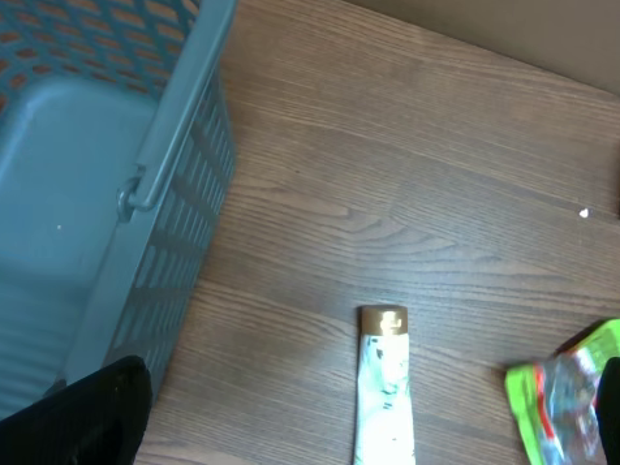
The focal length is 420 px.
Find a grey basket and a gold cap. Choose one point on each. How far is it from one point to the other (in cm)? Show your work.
Grey basket: at (93, 141), depth: about 45.7 cm
Gold cap: at (382, 319), depth: about 43.0 cm
Offset across the image: about 36.6 cm
Depth offset = 45.7 - 43.0 = 2.7 cm
Straight-line distance = sqrt(offset across the image^2 + depth offset^2) = sqrt(36.6^2 + 2.7^2) = 36.7 cm
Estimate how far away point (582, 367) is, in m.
0.478
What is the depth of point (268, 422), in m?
0.437
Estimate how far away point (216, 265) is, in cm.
45.3
